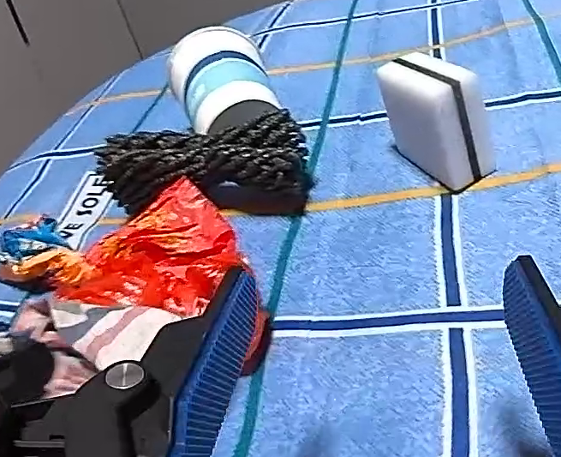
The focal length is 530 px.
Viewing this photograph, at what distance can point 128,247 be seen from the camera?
25.2 cm

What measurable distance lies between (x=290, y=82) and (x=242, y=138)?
13.3 centimetres

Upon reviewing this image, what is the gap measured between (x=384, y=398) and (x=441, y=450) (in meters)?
0.031

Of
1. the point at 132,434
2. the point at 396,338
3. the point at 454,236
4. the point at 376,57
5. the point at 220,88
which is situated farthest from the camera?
the point at 376,57

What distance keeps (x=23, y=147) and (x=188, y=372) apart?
1.662 metres

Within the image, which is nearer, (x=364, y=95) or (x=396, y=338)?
(x=396, y=338)

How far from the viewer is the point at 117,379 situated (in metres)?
0.085

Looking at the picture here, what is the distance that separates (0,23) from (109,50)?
0.475 meters

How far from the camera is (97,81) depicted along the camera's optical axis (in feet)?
5.753

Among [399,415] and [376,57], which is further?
[376,57]

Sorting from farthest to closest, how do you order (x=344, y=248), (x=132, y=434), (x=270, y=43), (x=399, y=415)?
(x=270, y=43) → (x=344, y=248) → (x=399, y=415) → (x=132, y=434)

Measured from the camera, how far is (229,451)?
0.184 meters

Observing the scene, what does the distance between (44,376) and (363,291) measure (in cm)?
13.6

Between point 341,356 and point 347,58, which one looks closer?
point 341,356

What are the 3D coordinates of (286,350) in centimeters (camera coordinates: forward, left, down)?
(21.2, -0.1, 4.9)

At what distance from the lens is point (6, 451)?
0.073 meters

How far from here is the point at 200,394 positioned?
89 mm

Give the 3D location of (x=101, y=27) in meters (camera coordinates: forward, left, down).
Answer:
(1.729, 0.666, -0.682)

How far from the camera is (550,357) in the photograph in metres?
0.083

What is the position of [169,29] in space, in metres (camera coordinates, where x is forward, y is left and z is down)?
(1.778, 0.418, -0.690)

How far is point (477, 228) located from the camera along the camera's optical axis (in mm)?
221

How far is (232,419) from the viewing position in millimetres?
196

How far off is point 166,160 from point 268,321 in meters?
0.107
